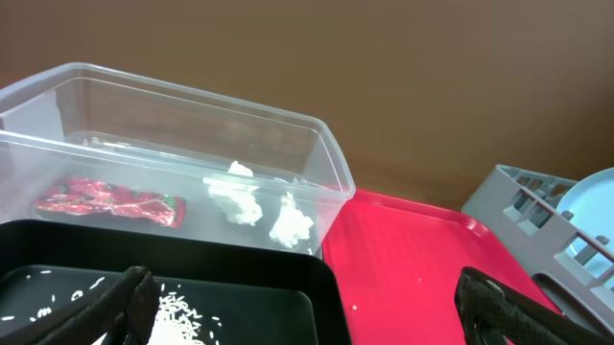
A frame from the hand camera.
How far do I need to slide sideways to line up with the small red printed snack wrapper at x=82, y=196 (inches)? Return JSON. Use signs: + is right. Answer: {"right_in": -7.5}
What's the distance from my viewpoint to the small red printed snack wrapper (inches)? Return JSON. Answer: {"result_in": 10.3}
